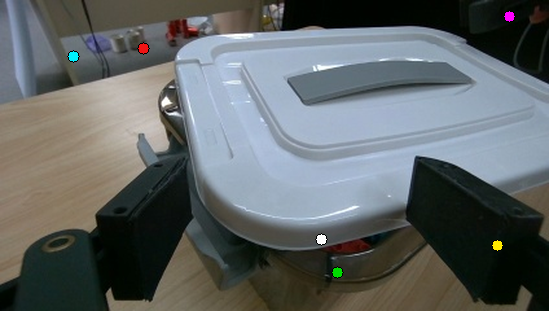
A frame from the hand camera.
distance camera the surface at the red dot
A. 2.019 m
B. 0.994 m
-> A
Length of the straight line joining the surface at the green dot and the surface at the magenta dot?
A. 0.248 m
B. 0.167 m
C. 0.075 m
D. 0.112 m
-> A
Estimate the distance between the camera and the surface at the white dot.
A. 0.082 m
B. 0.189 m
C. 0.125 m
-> A
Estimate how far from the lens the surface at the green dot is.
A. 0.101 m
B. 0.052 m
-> A
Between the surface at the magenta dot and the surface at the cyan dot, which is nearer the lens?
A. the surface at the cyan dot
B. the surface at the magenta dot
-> B
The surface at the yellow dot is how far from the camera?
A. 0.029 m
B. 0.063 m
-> B
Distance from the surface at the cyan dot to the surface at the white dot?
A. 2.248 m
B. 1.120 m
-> A
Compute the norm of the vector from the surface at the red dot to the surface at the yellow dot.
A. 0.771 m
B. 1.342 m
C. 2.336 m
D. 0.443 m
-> C
